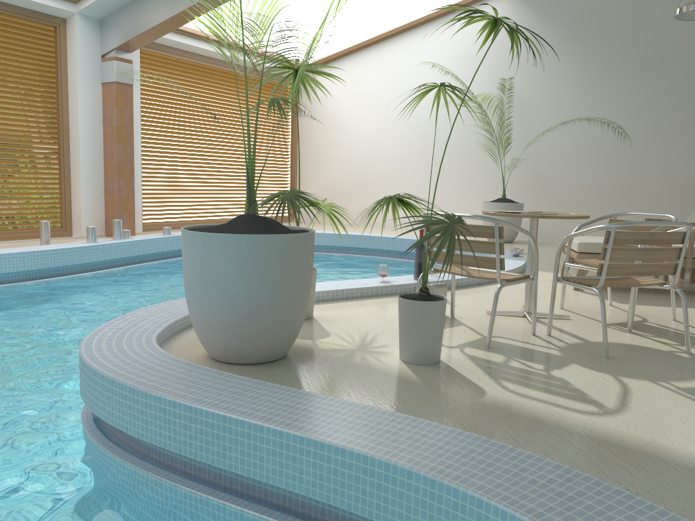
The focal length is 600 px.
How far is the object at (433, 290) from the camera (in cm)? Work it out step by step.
Opposite edges: (414, 287), (447, 302)
Real size ~ 24.7 cm
Size in the image = sqrt((447 - 414)**2 + (302 - 287)**2) = 36 px
Depth = focal length * real size / size in the image = 600 * 24.7 / 36 = 411.7 cm
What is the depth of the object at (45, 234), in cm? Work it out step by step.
Opposite edges: (44, 220), (45, 244)
Real size ~ 29.4 cm
Size in the image = sqrt((45 - 44)**2 + (244 - 220)**2) = 24 px
Depth = focal length * real size / size in the image = 600 * 29.4 / 24 = 735.0 cm
